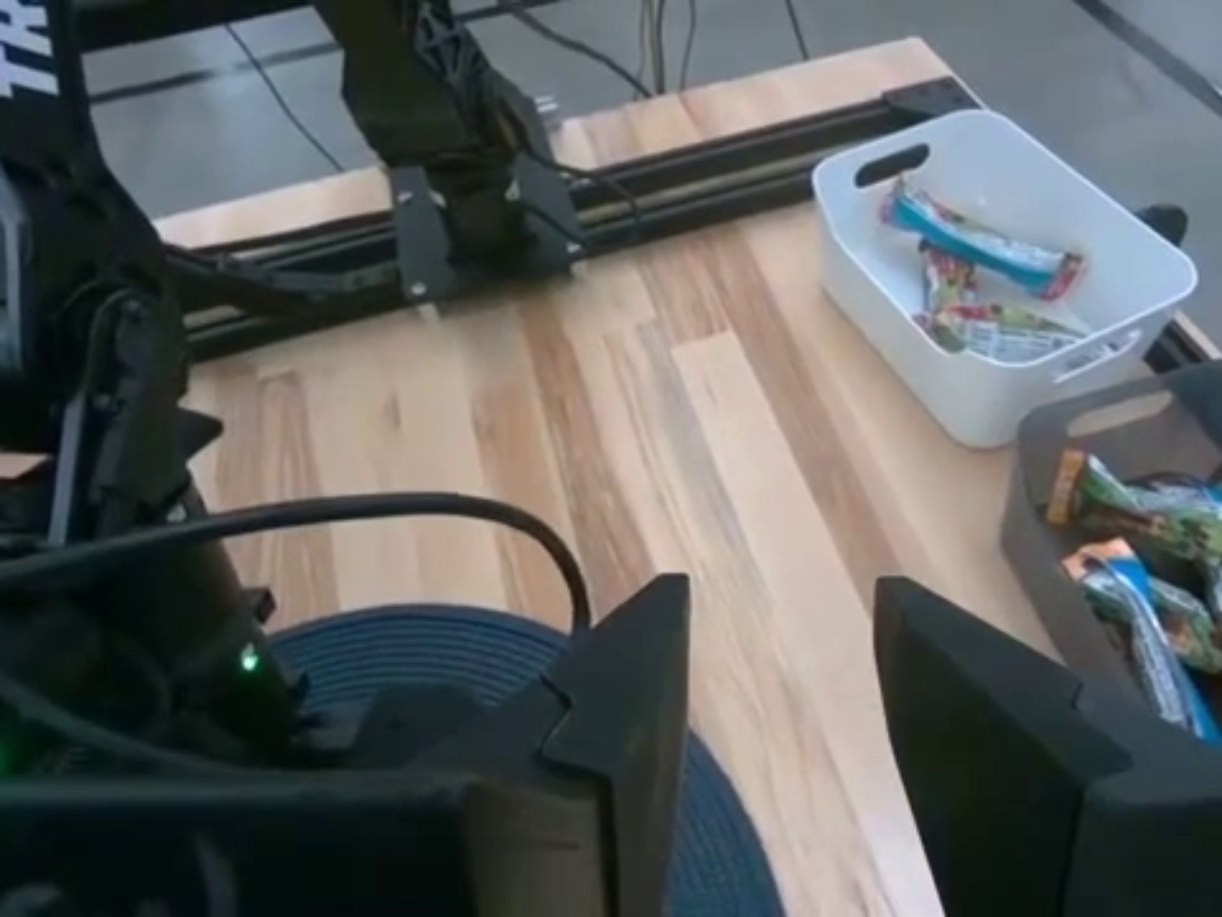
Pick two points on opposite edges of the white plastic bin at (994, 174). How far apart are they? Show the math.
Real size ≈ 15.6 cm
Edge pixels: (880, 351), (1081, 178)
Size in the image = √((1081 − 880)² + (351 − 178)²) = 265 px
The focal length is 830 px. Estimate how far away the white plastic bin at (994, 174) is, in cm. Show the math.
Depth = focal length × real size / size in the image = 830 × 15.6 / 265 = 48.9 cm
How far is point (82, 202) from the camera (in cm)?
22.3
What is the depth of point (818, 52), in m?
2.330
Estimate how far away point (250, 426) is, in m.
0.523
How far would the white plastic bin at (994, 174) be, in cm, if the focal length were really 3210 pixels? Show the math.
Depth = focal length × real size / size in the image = 3210 × 15.6 / 265 = 189.0 cm
